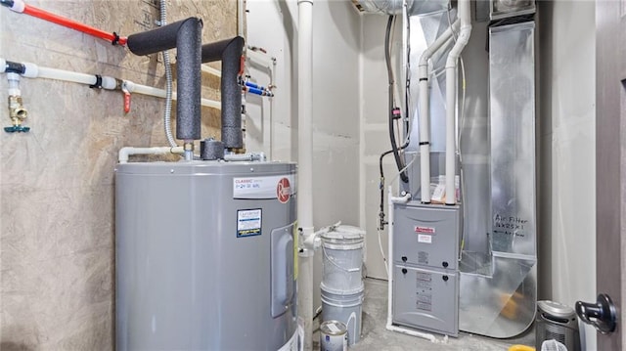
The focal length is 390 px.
Along the camera's viewing axis, the black insulated pipe seen at column 184, row 68 is 1.3 metres out.
The distance from the camera to the red pipe seen at column 74, row 24 is 1.3 metres.
From the lens, the surface at column 122, row 24 is about 1.5 metres away.
The distance from the bucket lid seen at column 341, row 233 to the black insulated pipe seen at column 184, row 68 is 1.5 metres.
In this image, the depth of the bucket lid seen at column 341, row 233 is roughly 2.5 metres.
From the red pipe seen at column 74, row 24 to the white plastic bucket seen at column 342, row 259 it is 1.8 metres.
